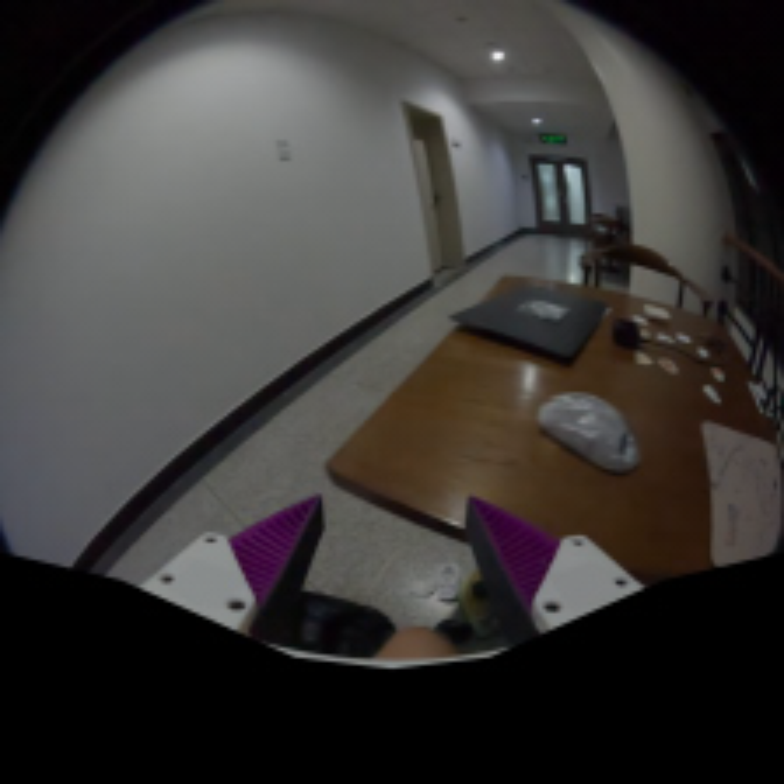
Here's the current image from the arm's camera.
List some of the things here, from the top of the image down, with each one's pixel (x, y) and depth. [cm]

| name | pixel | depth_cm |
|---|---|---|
| glass double door | [561, 183] | 456.9 |
| beige door | [428, 197] | 307.5 |
| clear plastic bag | [544, 309] | 53.0 |
| black laptop | [558, 323] | 47.7 |
| clear plastic bag | [586, 425] | 26.1 |

